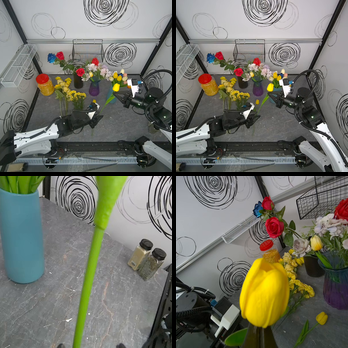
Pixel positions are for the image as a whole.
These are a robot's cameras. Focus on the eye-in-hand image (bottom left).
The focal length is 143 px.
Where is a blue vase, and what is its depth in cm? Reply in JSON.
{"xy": [22, 237], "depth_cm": 29.7}
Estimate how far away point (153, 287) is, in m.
0.50
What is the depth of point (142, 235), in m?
0.64
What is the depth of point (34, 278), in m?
0.38
